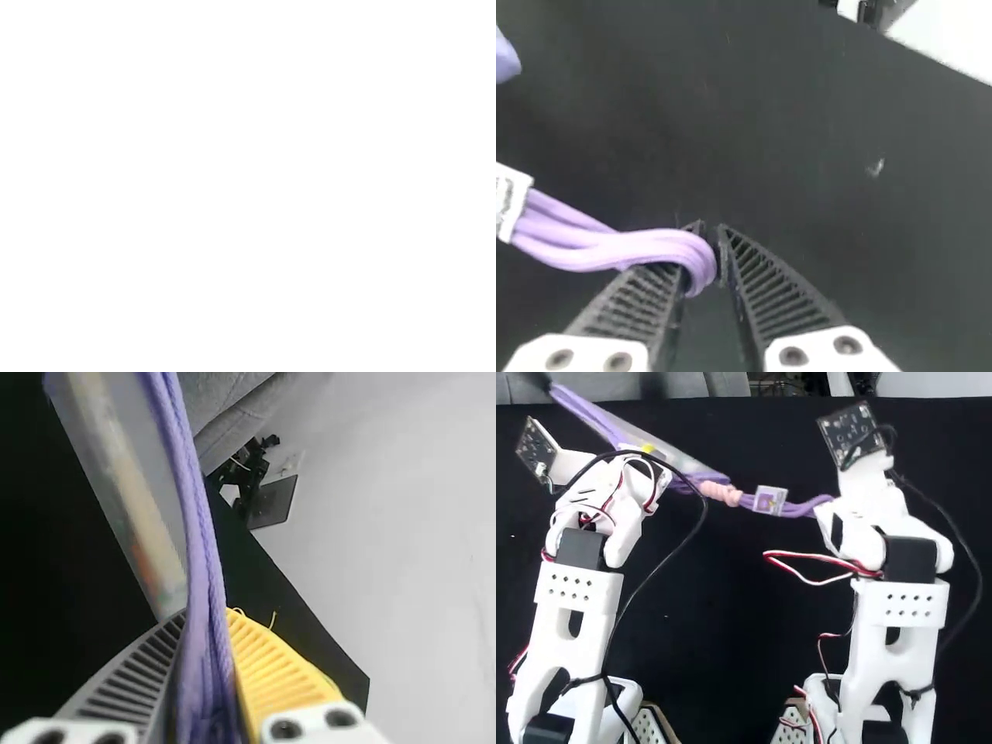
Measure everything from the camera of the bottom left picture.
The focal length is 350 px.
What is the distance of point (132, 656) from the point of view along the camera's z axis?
0.334ft

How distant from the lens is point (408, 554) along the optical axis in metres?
0.792

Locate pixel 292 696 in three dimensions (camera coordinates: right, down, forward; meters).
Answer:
(0.011, 0.035, 0.090)

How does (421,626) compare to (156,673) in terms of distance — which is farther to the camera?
(421,626)

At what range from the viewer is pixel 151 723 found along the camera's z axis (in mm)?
83

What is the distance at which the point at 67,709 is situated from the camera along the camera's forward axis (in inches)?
3.11

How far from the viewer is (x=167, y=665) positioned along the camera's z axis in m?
0.105

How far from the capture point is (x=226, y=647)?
0.109 metres

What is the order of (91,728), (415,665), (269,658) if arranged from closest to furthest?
(91,728)
(269,658)
(415,665)

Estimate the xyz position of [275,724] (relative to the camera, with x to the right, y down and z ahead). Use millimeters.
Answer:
(6, 37, 78)

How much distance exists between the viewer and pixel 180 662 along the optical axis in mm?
104

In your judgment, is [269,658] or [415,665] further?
[415,665]

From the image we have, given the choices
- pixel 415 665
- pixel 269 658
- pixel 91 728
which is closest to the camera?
pixel 91 728

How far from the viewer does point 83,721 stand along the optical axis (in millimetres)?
77

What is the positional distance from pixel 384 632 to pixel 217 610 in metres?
0.705

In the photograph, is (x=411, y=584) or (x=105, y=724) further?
(x=411, y=584)

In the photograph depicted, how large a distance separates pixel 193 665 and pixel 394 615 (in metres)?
0.723

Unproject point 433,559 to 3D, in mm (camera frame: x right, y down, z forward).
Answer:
(395, 4, 749)

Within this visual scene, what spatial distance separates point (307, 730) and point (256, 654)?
0.036 metres

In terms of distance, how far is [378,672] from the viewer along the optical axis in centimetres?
70.6

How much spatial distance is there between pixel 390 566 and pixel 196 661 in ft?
2.563

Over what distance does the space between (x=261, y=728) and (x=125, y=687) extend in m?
0.038

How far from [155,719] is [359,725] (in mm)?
47
